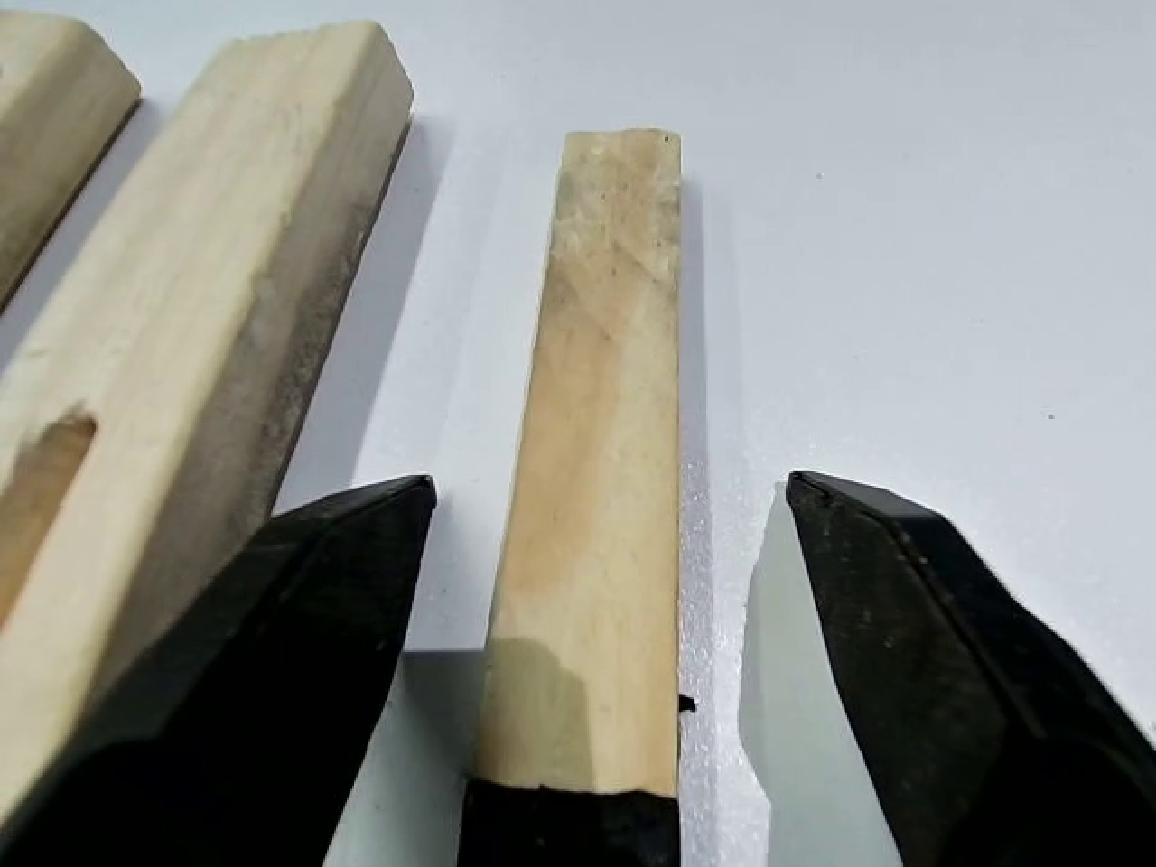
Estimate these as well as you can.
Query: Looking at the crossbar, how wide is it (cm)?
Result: It measures about 2.6 cm.
